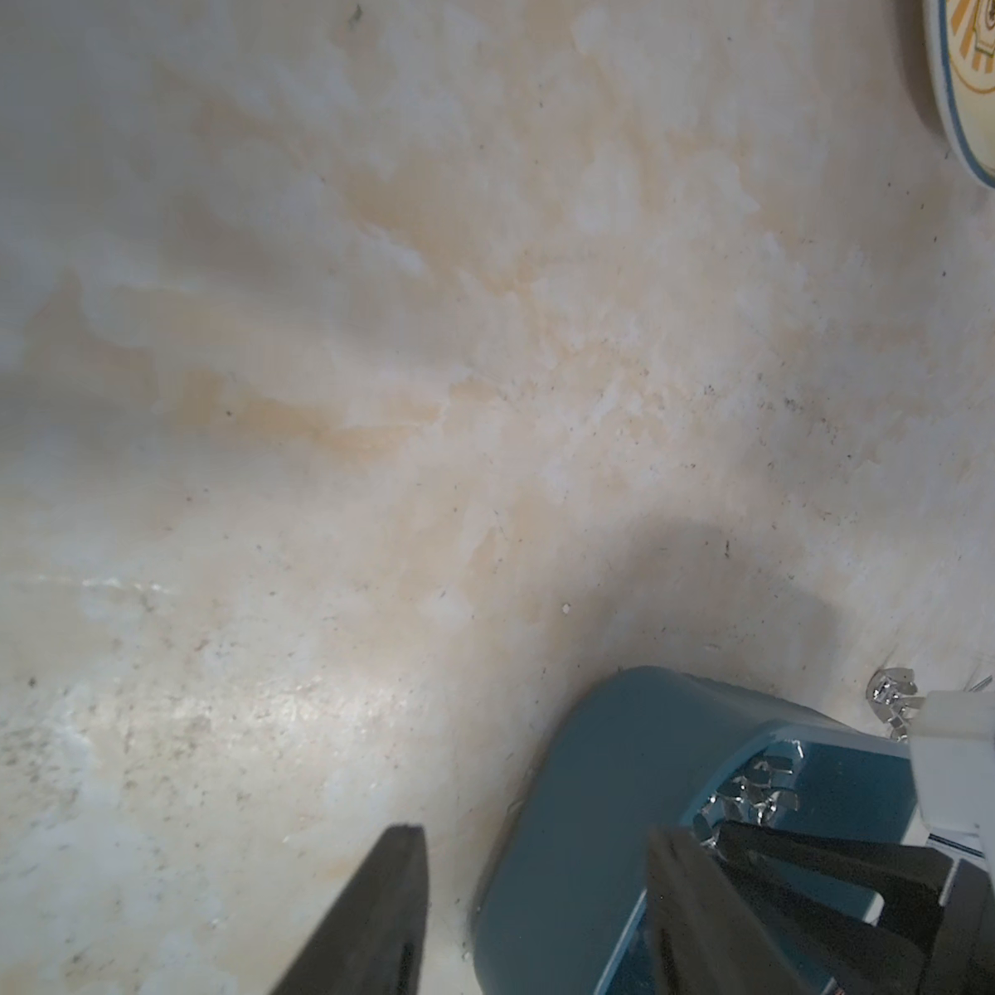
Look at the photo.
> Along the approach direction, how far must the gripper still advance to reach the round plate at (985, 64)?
22.7 centimeters
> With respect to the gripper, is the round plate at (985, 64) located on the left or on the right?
right
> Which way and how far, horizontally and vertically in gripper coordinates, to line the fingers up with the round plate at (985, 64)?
19.7 centimeters right, 14.2 centimeters up
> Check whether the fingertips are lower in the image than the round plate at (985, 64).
yes
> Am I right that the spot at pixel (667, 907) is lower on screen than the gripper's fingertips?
yes
